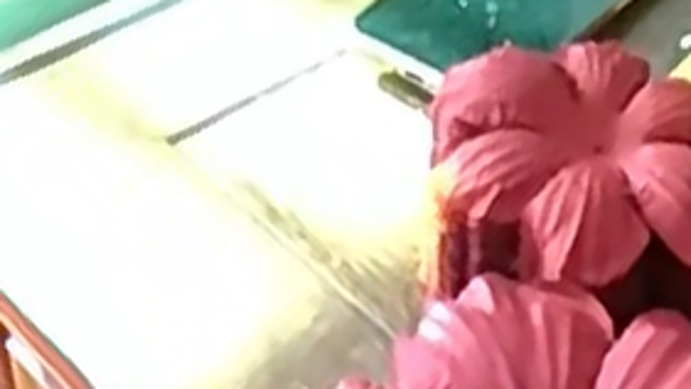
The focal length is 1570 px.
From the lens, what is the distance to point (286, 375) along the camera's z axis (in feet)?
1.60

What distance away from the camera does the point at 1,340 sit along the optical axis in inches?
23.99

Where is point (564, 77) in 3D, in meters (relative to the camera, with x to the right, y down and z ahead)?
(0.069, -0.037, 0.494)

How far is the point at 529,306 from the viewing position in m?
0.43

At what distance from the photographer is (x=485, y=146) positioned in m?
0.48

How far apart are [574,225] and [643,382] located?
0.208 ft

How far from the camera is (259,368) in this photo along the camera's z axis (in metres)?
0.49

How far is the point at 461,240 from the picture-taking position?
47.7cm

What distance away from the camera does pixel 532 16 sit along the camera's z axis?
59.9 centimetres

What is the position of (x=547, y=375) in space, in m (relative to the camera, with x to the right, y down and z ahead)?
(0.053, 0.047, 0.410)

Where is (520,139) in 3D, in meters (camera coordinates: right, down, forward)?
(0.054, -0.017, 0.485)

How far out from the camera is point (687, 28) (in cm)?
60.7

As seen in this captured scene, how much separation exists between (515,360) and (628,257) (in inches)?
2.57

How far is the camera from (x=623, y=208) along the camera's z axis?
461mm
